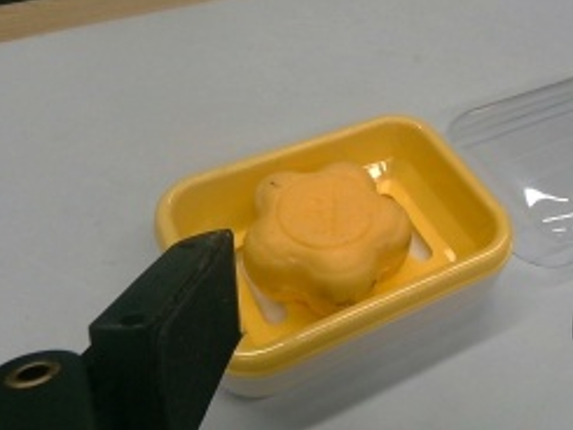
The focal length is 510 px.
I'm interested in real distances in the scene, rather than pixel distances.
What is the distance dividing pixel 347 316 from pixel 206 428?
6.8cm

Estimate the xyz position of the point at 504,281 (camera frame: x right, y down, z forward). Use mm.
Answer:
(98, 30, 217)

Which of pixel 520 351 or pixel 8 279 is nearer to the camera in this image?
pixel 520 351

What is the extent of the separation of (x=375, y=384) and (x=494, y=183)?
0.417 ft

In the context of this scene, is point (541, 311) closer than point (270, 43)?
Yes

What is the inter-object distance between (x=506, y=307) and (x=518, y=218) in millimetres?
53

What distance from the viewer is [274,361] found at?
167 mm

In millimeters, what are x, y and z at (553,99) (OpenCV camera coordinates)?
(164, -72, 295)

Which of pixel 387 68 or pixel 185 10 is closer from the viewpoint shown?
pixel 387 68

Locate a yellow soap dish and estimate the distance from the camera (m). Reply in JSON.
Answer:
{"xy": [447, 192], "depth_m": 0.221}

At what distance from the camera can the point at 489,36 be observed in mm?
341

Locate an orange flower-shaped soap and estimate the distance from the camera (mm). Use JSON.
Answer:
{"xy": [328, 234], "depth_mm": 183}

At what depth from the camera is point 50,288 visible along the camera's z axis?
0.233m

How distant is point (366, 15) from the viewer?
363mm

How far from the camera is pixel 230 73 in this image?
0.326m

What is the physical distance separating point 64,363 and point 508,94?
0.300 metres

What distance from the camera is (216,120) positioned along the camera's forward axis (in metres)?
0.299

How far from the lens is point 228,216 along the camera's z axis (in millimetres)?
230

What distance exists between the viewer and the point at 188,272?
0.271 ft
